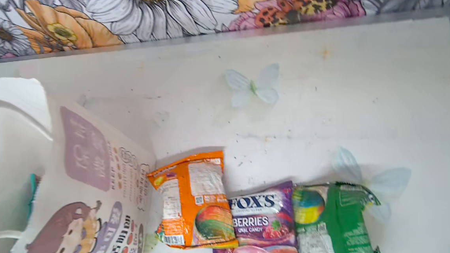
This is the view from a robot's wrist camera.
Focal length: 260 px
In standard pixel coordinates, does the teal snack packet at (327, 207) have a larger x-coordinate than the orange packet at (196, 218)?
Answer: yes
Pulling the paper bag at (65, 151) toward the side edge of the photo it's closest to: right or left?
Answer: left
If the teal snack packet at (327, 207) were slid straight toward the orange packet at (196, 218), would it move right or left across the image?
Answer: left
